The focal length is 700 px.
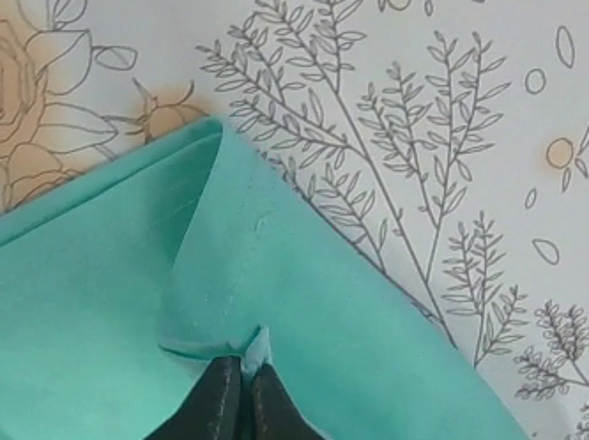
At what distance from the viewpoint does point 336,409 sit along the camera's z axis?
0.199 meters

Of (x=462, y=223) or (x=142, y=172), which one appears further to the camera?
(x=462, y=223)

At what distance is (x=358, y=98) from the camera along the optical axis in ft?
0.618

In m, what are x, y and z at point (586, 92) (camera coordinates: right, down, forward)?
(0.080, -0.034, 0.199)

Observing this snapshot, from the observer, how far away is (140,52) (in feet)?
0.574

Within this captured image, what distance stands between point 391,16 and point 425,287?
0.252ft

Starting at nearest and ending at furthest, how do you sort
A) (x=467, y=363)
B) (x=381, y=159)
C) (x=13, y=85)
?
(x=13, y=85) < (x=381, y=159) < (x=467, y=363)

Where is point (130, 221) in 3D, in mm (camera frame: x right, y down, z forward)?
(-44, 1, 185)

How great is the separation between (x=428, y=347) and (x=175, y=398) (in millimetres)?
76

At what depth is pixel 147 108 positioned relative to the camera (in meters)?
0.179

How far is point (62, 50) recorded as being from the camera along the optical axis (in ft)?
0.563

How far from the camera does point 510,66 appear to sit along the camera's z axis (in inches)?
7.61

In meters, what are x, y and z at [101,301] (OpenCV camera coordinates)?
(-0.054, 0.023, 0.190)

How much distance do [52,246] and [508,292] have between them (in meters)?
0.135

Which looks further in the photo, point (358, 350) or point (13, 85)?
point (358, 350)

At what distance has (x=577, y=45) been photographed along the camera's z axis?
0.195 meters

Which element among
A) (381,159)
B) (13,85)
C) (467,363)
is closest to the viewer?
(13,85)

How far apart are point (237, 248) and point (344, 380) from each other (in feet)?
0.164

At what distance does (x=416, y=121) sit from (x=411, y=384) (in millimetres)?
75

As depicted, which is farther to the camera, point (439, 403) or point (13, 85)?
point (439, 403)

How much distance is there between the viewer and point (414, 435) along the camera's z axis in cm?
20.4

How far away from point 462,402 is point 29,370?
0.129 m

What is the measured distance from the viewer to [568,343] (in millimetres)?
224
